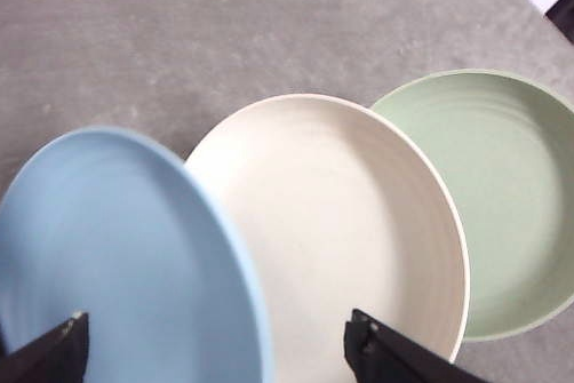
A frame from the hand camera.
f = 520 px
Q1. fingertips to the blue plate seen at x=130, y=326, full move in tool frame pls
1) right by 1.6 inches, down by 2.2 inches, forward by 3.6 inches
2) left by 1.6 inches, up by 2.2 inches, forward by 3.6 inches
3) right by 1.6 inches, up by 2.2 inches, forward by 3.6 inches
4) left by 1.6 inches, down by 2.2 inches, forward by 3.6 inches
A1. 4) left by 1.6 inches, down by 2.2 inches, forward by 3.6 inches

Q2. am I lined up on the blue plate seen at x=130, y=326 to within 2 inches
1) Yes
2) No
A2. 2) No

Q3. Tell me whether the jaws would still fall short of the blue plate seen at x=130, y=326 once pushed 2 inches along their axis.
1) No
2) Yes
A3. 2) Yes

